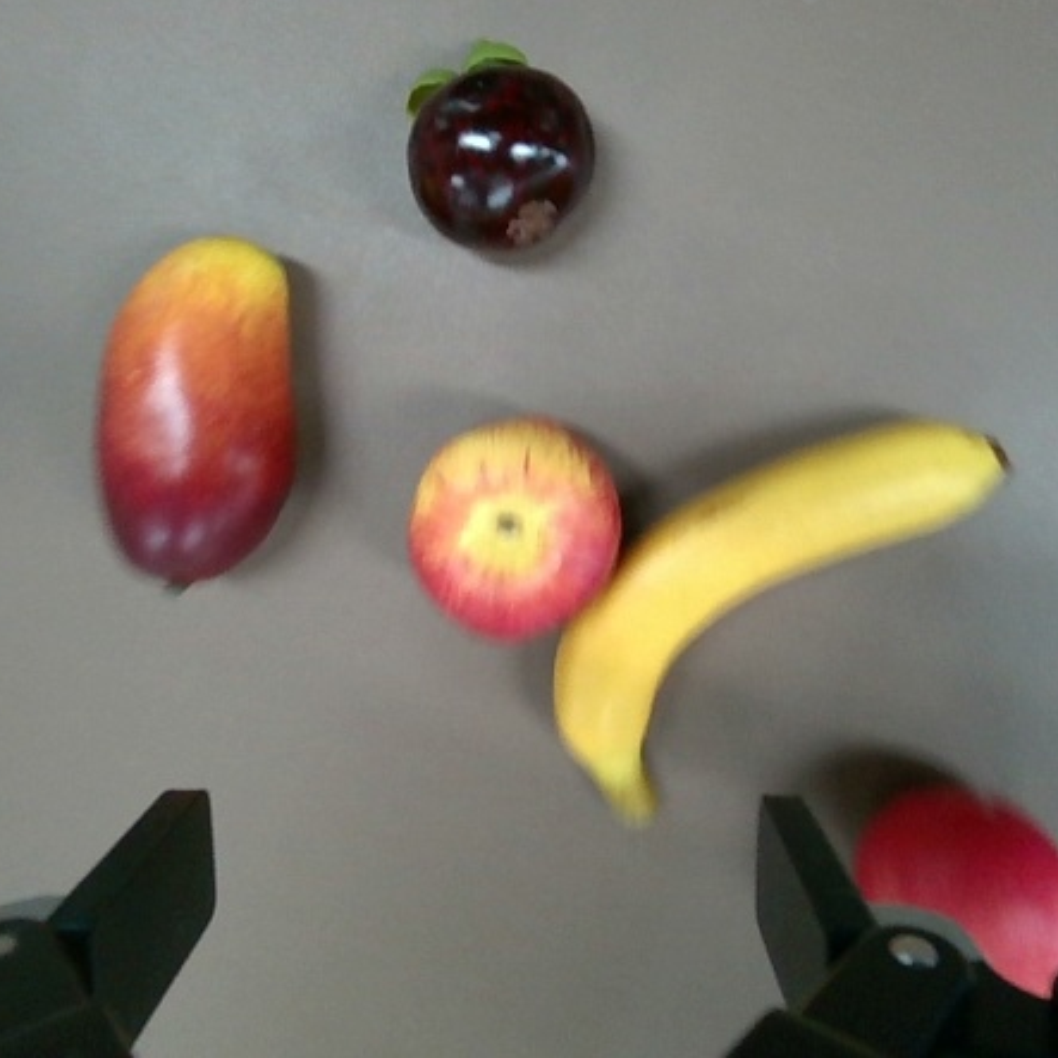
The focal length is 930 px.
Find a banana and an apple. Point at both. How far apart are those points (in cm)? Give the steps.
Banana: pixel (877, 486), depth ≈ 30.7 cm
Apple: pixel (517, 502), depth ≈ 28.9 cm
Offset across the image ≈ 11.9 cm
Depth offset = 30.7 - 28.9 = 1.8 cm
Distance = sqrt(offset across the image^2 + depth offset^2) = sqrt(11.9^2 + 1.8^2) = 12.0 cm
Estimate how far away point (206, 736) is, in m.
0.38
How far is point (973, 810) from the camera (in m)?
0.32
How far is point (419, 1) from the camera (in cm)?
32.5
